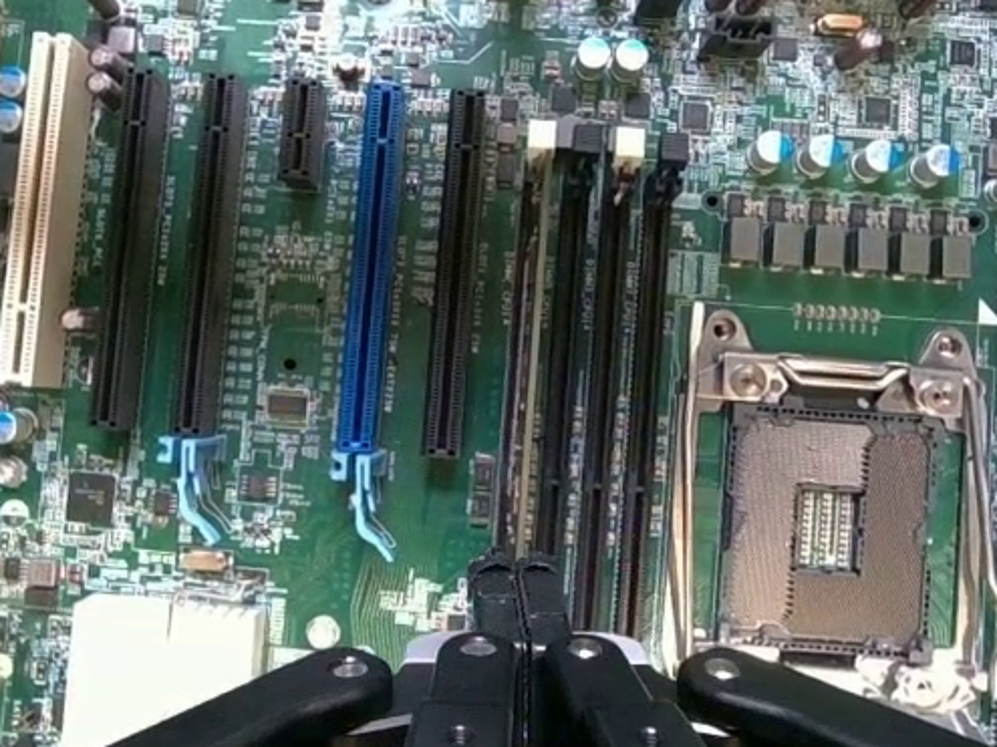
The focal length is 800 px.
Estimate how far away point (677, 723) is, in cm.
8.9
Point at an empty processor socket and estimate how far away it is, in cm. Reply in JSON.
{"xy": [824, 518], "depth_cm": 19.2}
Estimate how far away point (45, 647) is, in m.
0.197
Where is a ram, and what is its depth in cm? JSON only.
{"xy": [526, 353], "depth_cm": 19.6}
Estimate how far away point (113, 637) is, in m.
0.188
